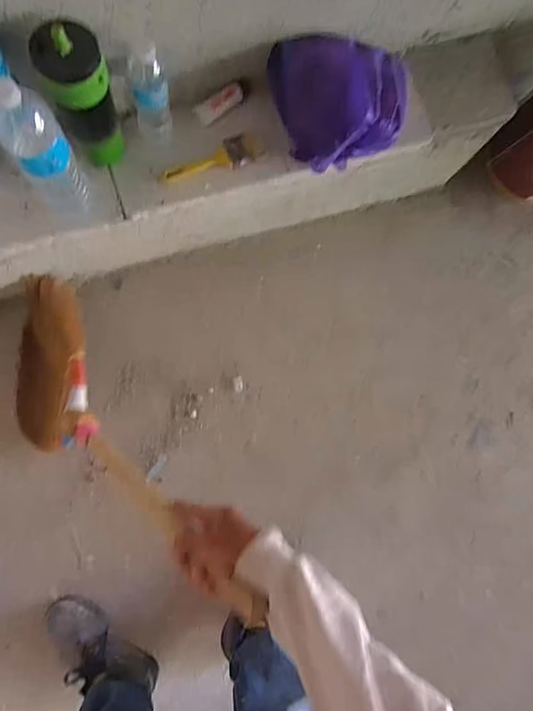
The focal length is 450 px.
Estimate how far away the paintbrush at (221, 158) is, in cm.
78.5
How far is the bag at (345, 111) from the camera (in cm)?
77.5
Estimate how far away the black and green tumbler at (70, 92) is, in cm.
65.0
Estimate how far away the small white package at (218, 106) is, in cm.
79.2
